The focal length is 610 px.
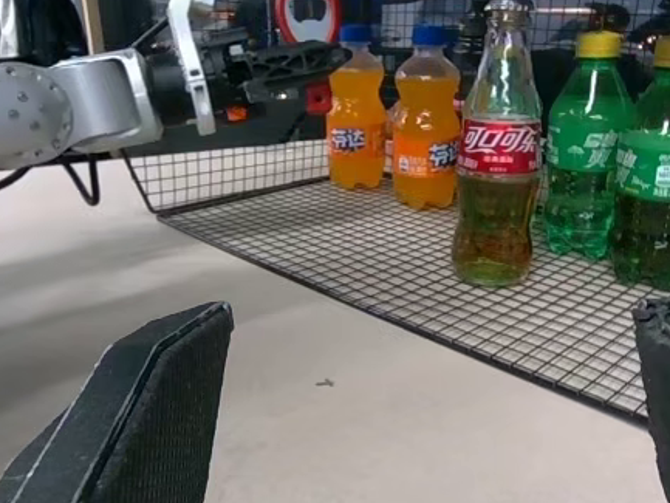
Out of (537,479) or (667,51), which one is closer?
(537,479)

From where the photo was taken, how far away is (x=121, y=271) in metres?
0.439

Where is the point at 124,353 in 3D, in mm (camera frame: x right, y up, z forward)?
(-27, -13, 81)

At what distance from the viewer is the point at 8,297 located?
15.82 inches

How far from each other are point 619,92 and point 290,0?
0.271 meters

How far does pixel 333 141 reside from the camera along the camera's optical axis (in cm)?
62.2

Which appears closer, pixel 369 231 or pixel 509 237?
pixel 509 237

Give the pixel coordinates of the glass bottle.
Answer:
[499,150]

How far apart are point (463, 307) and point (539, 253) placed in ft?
0.391

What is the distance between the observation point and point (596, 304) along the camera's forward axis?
1.244 feet

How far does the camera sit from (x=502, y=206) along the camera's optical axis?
0.381m

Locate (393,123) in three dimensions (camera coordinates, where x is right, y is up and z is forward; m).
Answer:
(0.055, 0.117, 0.556)

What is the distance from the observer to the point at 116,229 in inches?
20.78

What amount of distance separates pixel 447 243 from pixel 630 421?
0.241m

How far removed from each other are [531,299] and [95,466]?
0.358 metres

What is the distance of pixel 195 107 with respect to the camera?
0.401 m

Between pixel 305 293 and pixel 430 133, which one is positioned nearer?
pixel 305 293

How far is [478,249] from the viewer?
395mm
